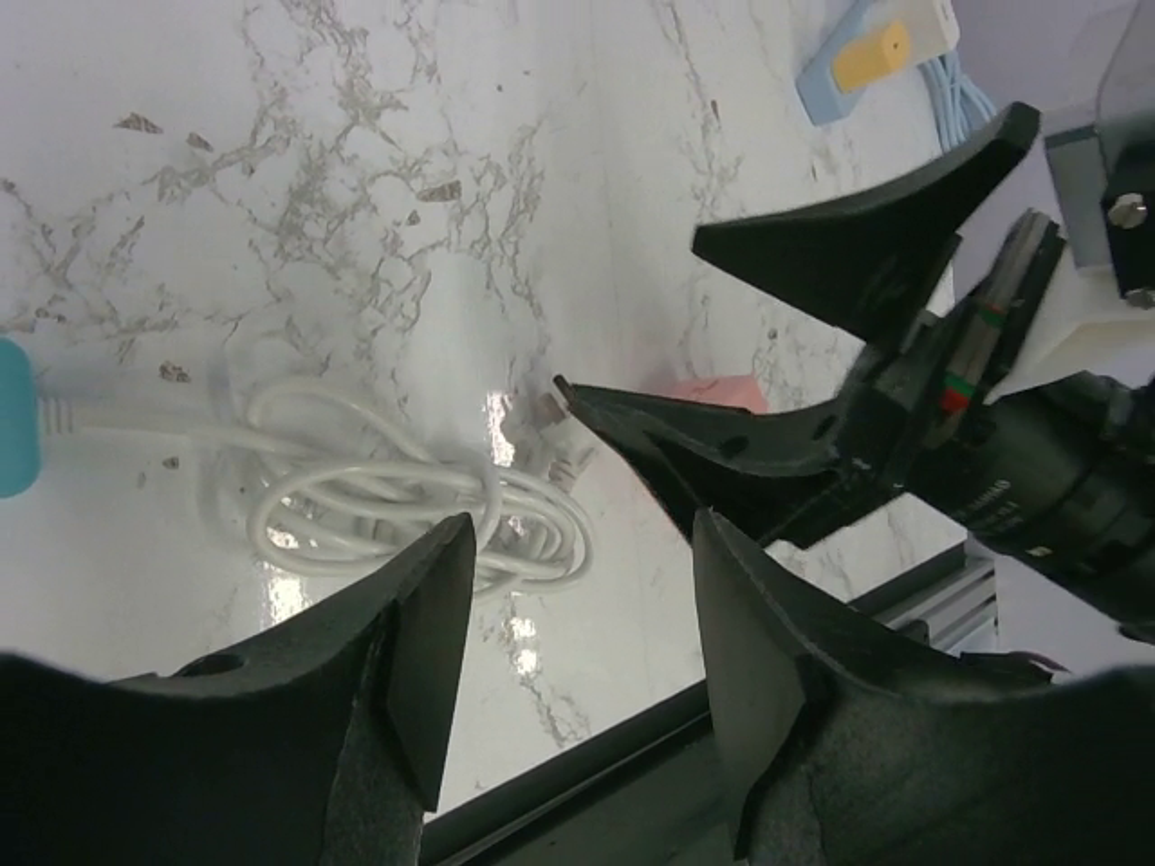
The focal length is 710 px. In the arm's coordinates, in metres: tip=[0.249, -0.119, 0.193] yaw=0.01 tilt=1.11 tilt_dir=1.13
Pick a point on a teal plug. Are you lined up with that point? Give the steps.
Teal plug: pixel (18, 386)
Going straight down, the gripper lands at: (298, 504)
Gap right in the picture ≈ -0.090 m
Gap up in the picture ≈ 0.038 m
Picture right, in the arm's axes = (cos(yaw), sin(yaw)) = (cos(0.01), sin(0.01)) = (1.000, 0.010)
Picture up, in the arm's axes = (-sin(yaw), cos(yaw)) = (-0.010, 1.000)
Move = gap right × picture right + gap up × picture up = -0.090 × (1.000, 0.010) + 0.038 × (-0.010, 1.000) = (-0.090, 0.037) m
Target = tip + move = (0.249, -0.119) + (-0.090, 0.037) = (0.159, -0.082) m
Distance to move = √((-0.090)² + 0.037²) = 0.097 m
Lined up (within 0.02 m)? 0.097 ≥ 0.02, so no
